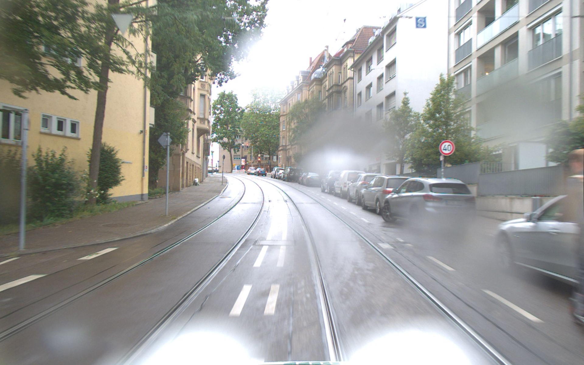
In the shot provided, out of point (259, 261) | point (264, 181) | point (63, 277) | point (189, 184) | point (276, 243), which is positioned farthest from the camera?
point (264, 181)

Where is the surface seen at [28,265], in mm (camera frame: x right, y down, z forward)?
(-4896, 1491, 8968)

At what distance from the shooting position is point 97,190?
19288 millimetres

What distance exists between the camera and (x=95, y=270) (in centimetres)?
814

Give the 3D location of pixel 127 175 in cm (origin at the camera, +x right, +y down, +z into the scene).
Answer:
(-837, -18, 2436)

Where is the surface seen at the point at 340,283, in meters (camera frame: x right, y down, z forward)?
(0.66, 1.47, 7.30)

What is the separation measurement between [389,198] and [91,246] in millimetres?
10543

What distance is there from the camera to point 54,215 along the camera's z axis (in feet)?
51.1

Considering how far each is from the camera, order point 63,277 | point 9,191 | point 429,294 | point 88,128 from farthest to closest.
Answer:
point 88,128 > point 9,191 > point 63,277 > point 429,294

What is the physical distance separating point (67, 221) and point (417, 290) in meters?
11.9

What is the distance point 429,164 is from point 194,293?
24.1 metres

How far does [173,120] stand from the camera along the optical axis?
1348 inches

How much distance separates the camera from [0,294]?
21.4ft

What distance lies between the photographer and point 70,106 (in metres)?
20.7

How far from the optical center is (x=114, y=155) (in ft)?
68.9

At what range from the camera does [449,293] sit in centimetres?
672

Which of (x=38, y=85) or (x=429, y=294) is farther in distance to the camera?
(x=38, y=85)

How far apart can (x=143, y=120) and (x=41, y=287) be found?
1964cm

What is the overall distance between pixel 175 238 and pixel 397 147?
2499 cm

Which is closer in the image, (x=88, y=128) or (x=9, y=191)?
(x=9, y=191)

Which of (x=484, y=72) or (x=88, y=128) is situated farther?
(x=484, y=72)

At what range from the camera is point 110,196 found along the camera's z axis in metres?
23.1

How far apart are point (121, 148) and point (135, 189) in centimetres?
223
